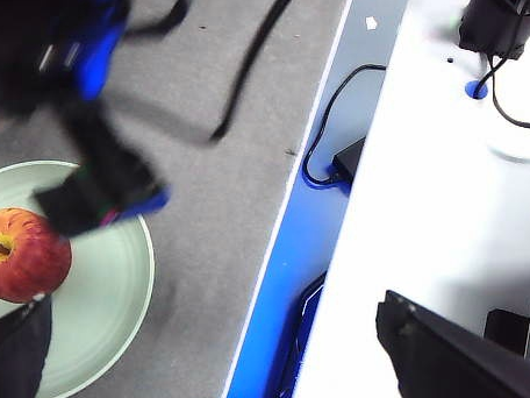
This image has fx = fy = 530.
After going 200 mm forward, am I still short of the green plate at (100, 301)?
yes

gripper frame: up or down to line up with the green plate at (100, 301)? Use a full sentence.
In the end effector's frame, the vertical direction toward the green plate at (100, 301) is down.

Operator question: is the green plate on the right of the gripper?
no

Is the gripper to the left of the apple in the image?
no

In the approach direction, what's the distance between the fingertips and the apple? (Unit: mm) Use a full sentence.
The forward distance from the fingertips along the gripper's axis to the apple is 218 mm.

